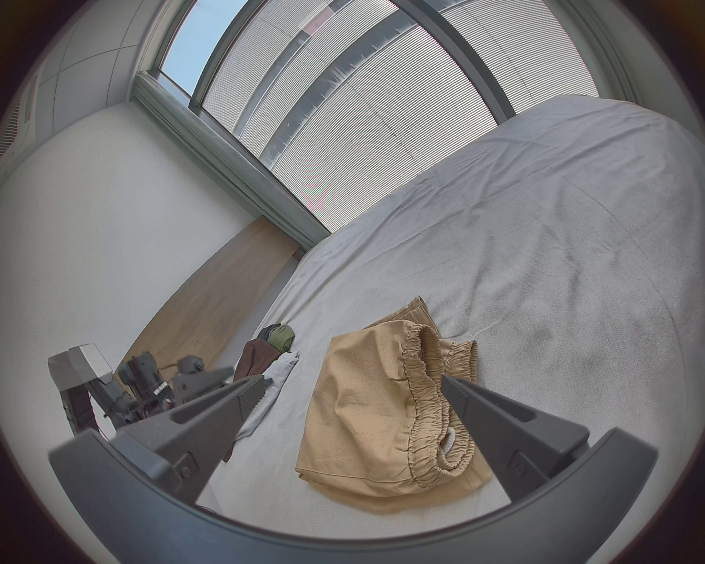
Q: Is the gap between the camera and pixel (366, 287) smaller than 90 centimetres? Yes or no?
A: yes
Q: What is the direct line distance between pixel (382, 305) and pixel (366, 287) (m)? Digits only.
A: 0.103
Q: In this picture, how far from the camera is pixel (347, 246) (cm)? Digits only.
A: 84.9
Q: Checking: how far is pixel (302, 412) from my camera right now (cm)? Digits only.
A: 32.3
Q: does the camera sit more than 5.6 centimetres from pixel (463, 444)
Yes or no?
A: yes
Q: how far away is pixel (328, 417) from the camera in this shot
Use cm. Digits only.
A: 23.3
